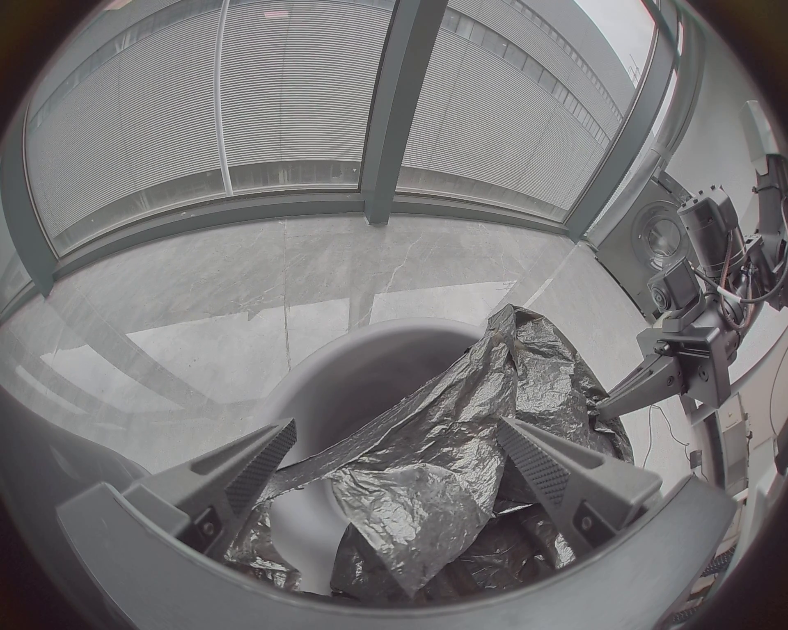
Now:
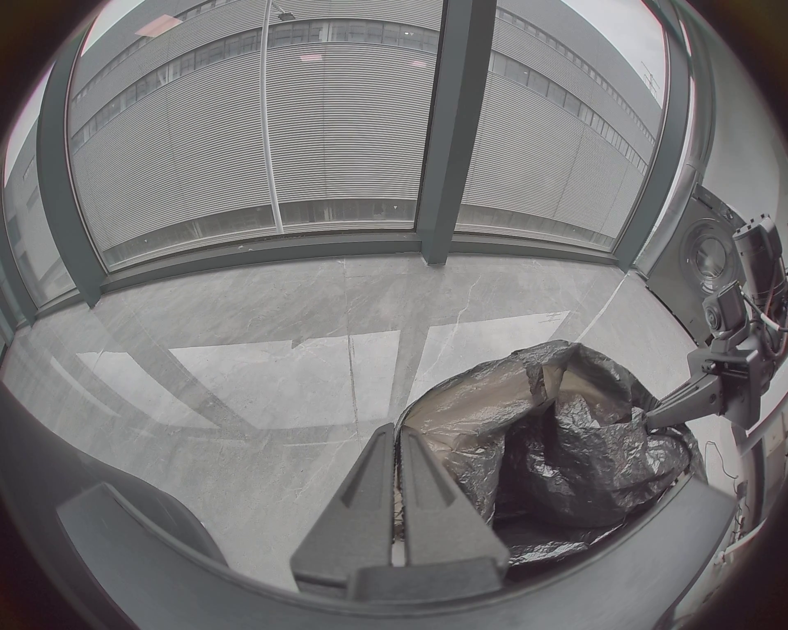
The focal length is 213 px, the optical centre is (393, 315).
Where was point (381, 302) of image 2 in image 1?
[318, 259]
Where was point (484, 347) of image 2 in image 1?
[417, 300]
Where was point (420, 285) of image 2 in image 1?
[359, 243]
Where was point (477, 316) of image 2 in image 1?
[413, 273]
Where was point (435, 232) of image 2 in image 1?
[376, 192]
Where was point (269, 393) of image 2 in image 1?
[210, 350]
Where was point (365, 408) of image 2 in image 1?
[297, 357]
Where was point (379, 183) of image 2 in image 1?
[321, 143]
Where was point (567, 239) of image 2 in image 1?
[517, 206]
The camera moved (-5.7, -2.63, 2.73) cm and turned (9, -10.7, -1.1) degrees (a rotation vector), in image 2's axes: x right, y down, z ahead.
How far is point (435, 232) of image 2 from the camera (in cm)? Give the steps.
Match in image 1: (376, 192)
Lens distortion: too large to triangulate
Depth by eye ≈ 60.5 cm
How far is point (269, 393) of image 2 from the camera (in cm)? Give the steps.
Match in image 1: (210, 350)
Lens distortion: too large to triangulate
Depth by eye ≈ 33.2 cm
